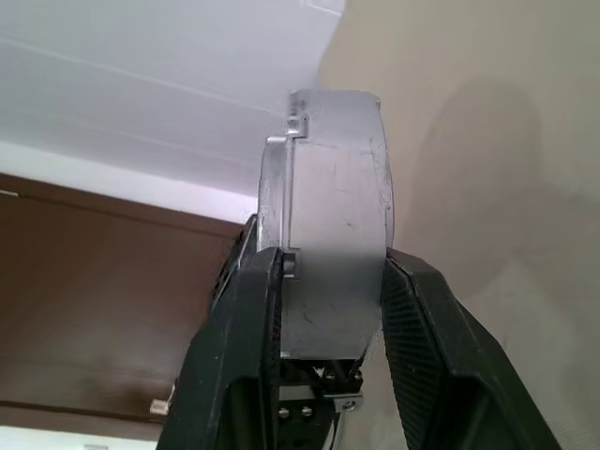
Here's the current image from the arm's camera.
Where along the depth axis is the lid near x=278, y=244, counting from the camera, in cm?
9.2 cm.

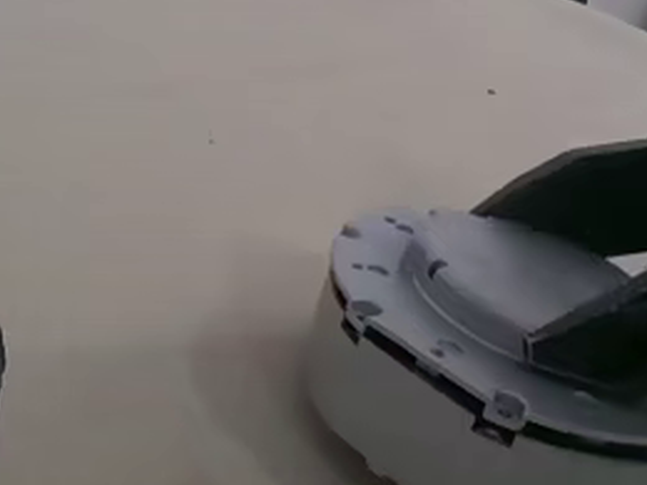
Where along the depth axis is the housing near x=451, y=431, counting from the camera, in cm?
18.0 cm.

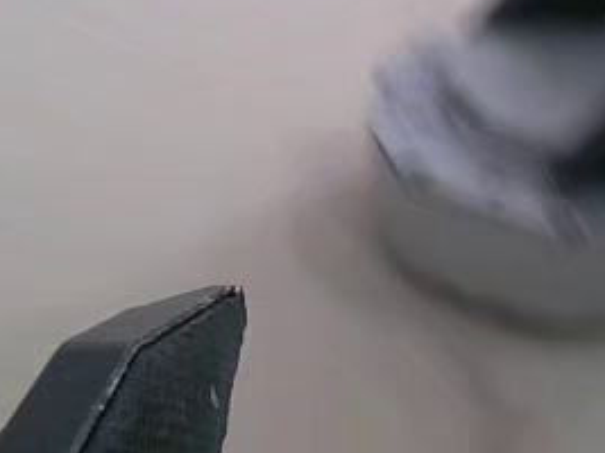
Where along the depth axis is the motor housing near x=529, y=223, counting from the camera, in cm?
16.8 cm.

